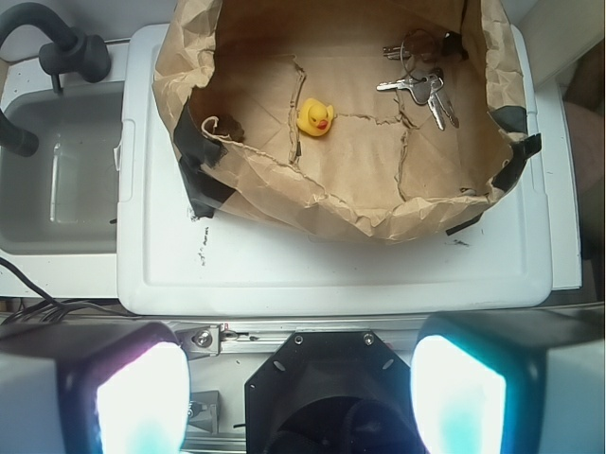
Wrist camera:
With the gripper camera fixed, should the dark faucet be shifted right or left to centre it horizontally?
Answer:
right
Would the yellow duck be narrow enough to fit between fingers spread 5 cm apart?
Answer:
yes
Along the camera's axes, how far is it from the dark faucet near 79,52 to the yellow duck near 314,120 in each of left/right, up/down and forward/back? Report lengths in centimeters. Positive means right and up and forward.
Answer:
+23.9, -8.7, -2.4
